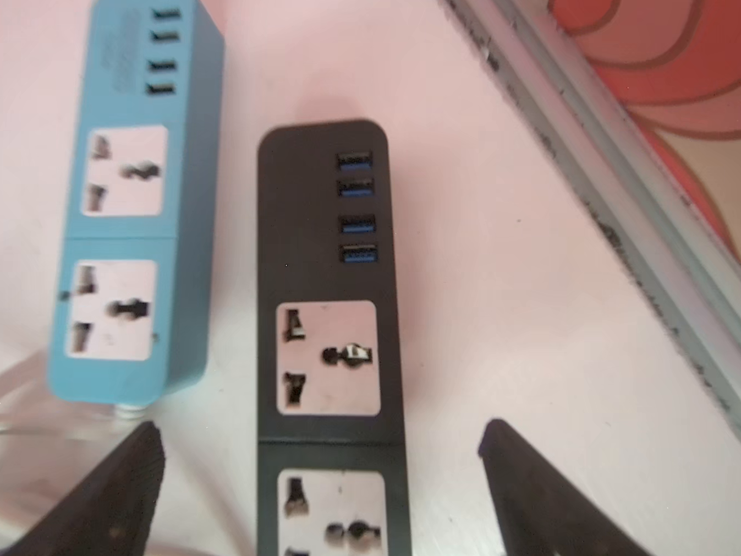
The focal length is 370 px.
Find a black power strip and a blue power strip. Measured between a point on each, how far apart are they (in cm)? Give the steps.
Black power strip: at (324, 221), depth ≈ 13.5 cm
Blue power strip: at (136, 177), depth ≈ 15.2 cm
Offset across the image ≈ 7.9 cm
Depth offset = 15.2 - 13.5 = 1.7 cm
Straight-line distance = √(offset across the image² + depth offset²) = √(7.9² + 1.7²) = 8.1 cm
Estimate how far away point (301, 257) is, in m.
0.135
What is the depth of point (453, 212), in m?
0.161
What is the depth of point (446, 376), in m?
0.150
